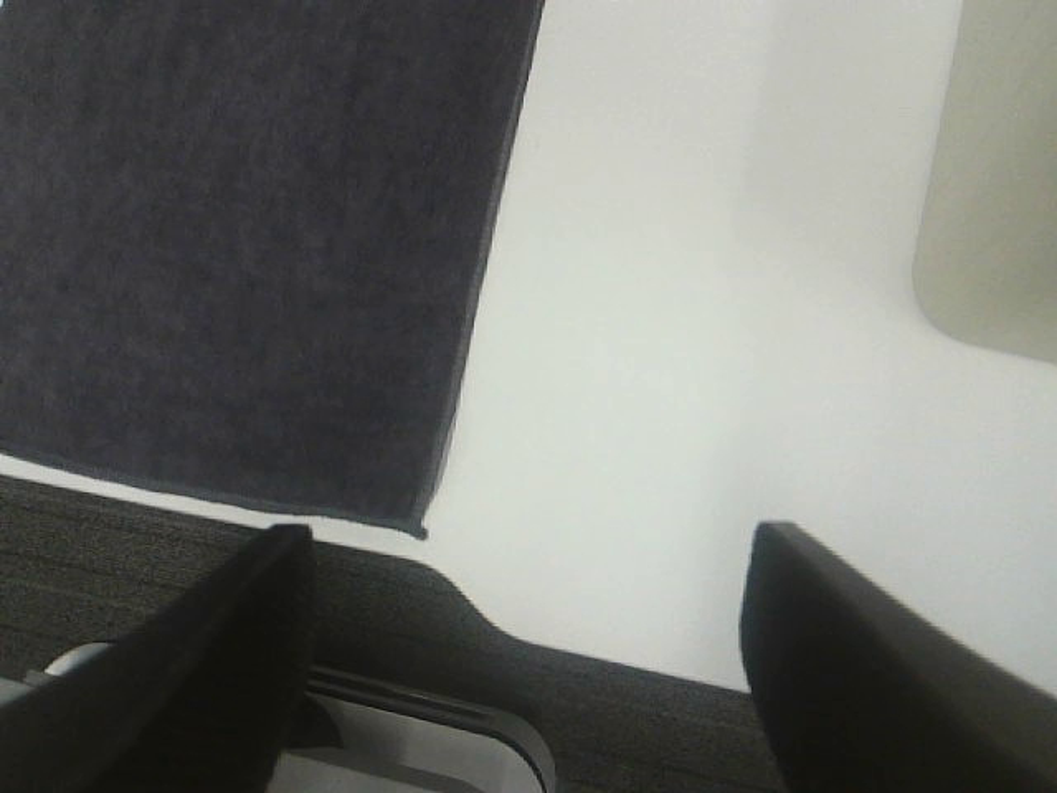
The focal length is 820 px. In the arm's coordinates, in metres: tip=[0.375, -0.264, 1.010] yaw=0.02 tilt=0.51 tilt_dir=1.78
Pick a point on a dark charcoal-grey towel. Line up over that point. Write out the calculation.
Dark charcoal-grey towel: pixel (251, 185)
Spot straight below the gripper: (575, 511)
Error right in the picture ≈ -0.172 m
Error up in the picture ≈ 0.169 m
Picture right, in the arm's axes = (cos(yaw), sin(yaw)) = (cos(0.02), sin(0.02)) = (1.000, 0.020)
Picture up, in the arm's axes = (-sin(yaw), cos(yaw)) = (-0.020, 1.000)
Move = error right · picture right + error up · picture up = -0.172 · (1.000, 0.020) + 0.169 · (-0.020, 1.000) = (-0.175, 0.166) m
Goal = tip + move = (0.375, -0.264) + (-0.175, 0.166) = (0.200, -0.098) m
Length of the move = √((-0.175)² + 0.166²) = 0.241 m
Lined up before moving (within 0.02 m)? 0.241 ≥ 0.02, so no
